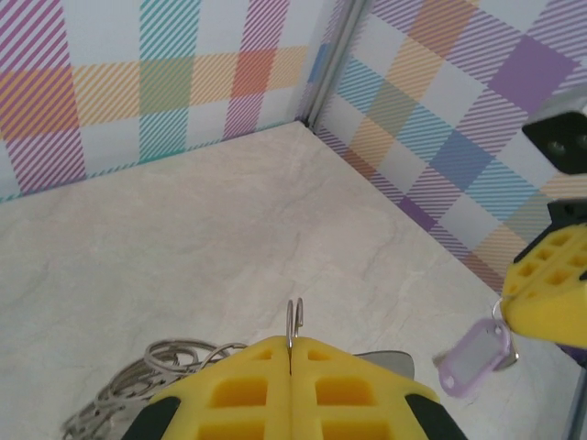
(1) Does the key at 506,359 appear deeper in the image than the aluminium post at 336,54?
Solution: No.
